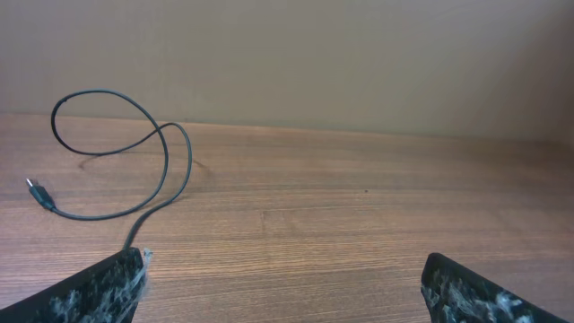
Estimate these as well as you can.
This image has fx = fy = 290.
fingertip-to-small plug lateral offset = Left by 29 cm.
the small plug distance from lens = 33 cm.
